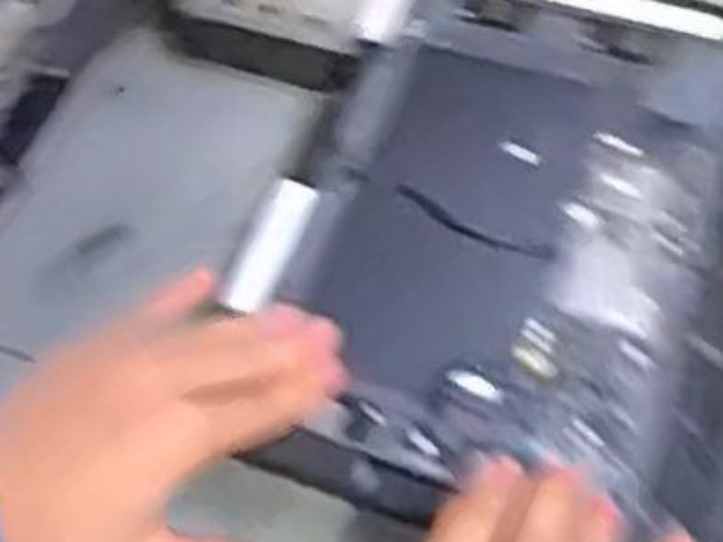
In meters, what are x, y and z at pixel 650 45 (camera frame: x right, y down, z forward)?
(0.137, -0.109, 0.584)

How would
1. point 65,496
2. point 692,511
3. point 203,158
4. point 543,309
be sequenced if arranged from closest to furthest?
point 65,496, point 692,511, point 543,309, point 203,158

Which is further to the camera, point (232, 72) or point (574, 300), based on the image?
point (232, 72)

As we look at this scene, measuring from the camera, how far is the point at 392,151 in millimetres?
549

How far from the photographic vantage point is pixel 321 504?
22.16 inches

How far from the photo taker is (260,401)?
0.467 metres

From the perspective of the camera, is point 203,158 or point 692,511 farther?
point 203,158

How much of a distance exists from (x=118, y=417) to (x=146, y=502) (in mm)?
32

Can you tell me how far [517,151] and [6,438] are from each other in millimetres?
261

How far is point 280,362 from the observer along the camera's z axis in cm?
48.7

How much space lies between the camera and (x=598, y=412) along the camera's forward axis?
0.495m

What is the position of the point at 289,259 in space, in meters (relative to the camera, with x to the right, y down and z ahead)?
(-0.031, -0.005, 0.523)

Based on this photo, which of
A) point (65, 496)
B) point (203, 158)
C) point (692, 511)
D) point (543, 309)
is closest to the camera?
point (65, 496)

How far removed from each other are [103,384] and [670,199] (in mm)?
260

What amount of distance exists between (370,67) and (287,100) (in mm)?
98

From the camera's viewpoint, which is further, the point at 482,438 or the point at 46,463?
the point at 482,438

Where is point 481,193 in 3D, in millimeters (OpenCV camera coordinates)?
(53, -35, 545)

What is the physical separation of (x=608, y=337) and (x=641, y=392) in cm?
2.7

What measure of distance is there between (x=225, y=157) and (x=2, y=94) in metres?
0.130

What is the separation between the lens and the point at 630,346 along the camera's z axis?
0.509m

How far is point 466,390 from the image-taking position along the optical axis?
500 millimetres

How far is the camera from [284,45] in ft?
2.158

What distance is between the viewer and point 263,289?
0.514 metres
